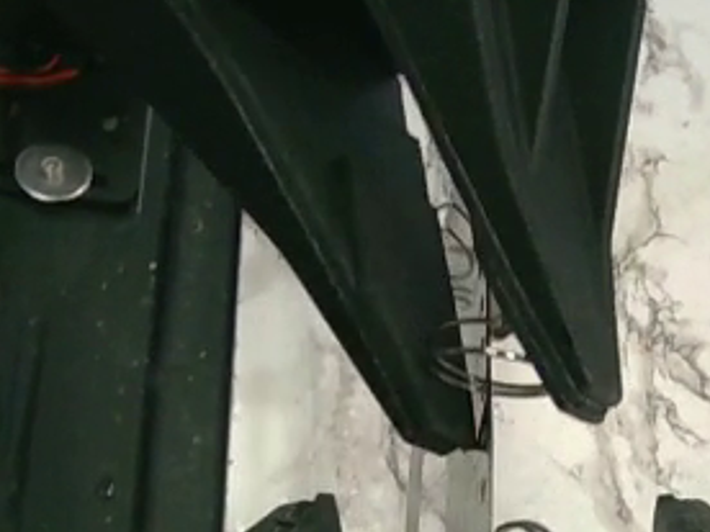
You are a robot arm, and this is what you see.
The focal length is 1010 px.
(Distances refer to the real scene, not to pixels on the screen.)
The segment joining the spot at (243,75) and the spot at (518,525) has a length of 12 in.
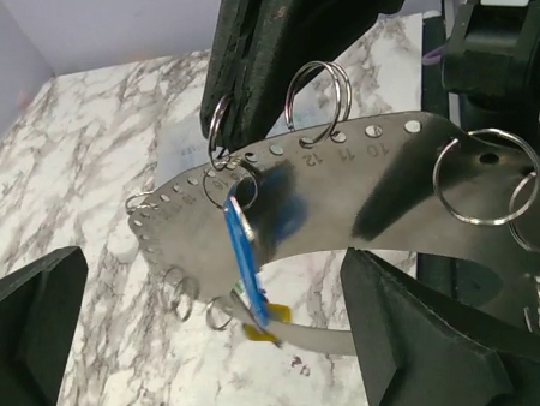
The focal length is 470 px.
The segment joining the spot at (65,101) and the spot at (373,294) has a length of 33 in.
